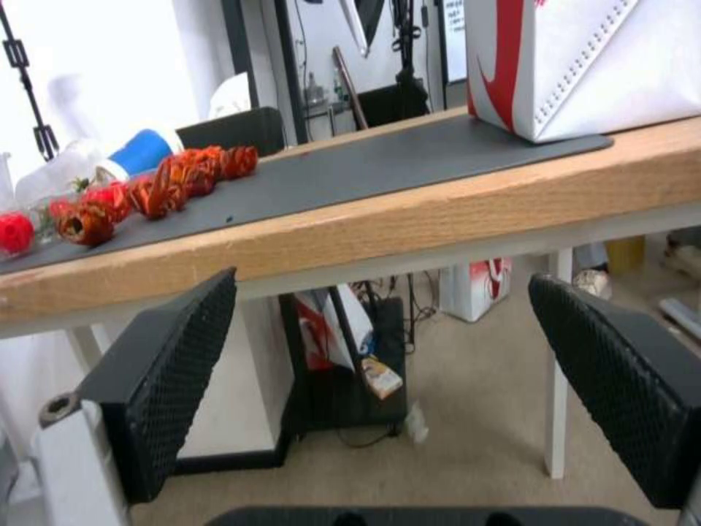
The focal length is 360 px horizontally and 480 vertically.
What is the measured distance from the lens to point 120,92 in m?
0.886

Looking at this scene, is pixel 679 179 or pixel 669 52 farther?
pixel 669 52

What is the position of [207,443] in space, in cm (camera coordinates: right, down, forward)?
(-49.0, 46.1, 120.0)

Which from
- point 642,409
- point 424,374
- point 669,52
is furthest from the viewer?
point 424,374

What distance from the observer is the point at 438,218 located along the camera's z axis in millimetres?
206

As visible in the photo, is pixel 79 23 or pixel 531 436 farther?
pixel 531 436

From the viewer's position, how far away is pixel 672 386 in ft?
0.232

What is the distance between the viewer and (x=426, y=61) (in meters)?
2.413

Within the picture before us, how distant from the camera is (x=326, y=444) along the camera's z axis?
3.920 ft

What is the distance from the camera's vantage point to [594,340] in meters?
0.091

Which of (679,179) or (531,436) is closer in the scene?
(679,179)

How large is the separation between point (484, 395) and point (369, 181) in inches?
43.68

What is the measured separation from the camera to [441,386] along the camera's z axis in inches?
50.92

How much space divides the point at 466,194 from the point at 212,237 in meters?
0.164

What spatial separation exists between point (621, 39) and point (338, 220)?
0.195 m

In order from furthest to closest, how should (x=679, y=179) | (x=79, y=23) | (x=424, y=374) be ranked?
1. (x=424, y=374)
2. (x=79, y=23)
3. (x=679, y=179)

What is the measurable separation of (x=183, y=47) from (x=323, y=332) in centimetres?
80.6

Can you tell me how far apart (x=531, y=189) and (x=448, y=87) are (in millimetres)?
2498

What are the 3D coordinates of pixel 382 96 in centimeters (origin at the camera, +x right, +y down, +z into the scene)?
(23.7, -95.9, 272.4)

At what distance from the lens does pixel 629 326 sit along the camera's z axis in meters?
0.086

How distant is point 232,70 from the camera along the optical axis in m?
1.045

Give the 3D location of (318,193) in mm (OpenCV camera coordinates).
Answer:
(-25, -40, 277)

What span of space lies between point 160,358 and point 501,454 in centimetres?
113.3
